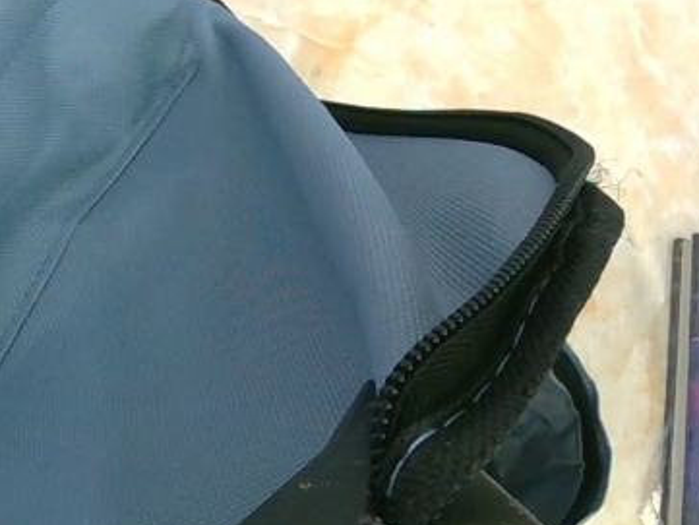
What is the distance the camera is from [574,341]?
47.8 cm

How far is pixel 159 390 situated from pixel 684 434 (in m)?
0.326

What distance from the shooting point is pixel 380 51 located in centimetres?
47.1

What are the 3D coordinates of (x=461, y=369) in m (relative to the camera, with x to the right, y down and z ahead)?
(0.016, 0.016, 0.121)

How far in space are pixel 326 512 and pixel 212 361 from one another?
208 mm

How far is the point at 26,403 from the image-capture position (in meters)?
0.292

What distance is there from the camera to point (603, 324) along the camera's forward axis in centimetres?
49.1

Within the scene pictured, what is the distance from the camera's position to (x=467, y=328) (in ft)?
0.398

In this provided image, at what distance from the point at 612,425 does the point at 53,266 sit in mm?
323

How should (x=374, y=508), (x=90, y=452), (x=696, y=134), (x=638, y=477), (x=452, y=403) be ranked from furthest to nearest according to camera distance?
(x=696, y=134), (x=638, y=477), (x=90, y=452), (x=452, y=403), (x=374, y=508)

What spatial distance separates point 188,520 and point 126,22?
181 mm

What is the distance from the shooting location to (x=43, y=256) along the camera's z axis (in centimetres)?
30.3

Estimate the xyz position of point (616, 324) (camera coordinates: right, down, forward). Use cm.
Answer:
(16.2, 3.8, 49.6)

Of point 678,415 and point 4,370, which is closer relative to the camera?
point 4,370

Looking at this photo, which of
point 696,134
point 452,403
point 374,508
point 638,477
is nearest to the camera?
point 374,508

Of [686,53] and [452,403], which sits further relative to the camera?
[686,53]

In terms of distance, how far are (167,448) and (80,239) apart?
0.273ft

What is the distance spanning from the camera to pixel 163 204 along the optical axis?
313 mm

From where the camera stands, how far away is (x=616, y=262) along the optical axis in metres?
0.509

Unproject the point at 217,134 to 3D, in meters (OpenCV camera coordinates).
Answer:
(-0.048, -0.047, 0.318)

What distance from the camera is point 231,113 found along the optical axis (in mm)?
318

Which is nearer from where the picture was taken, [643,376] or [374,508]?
[374,508]

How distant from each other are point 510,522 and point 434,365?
0.034 meters
